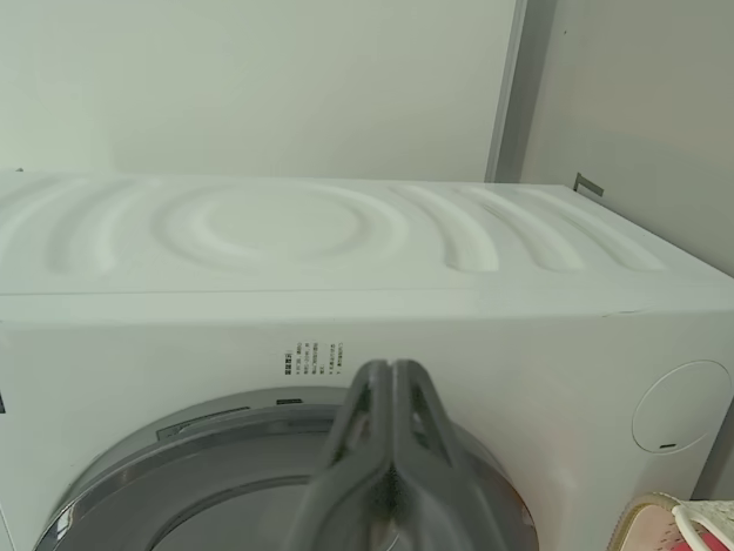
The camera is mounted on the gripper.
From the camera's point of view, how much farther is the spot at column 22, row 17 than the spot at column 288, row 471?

39.4 centimeters.

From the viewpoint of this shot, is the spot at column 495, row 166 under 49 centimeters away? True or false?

False.

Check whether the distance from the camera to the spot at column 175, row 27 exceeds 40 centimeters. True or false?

True.

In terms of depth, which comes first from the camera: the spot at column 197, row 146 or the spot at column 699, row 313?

The spot at column 699, row 313.

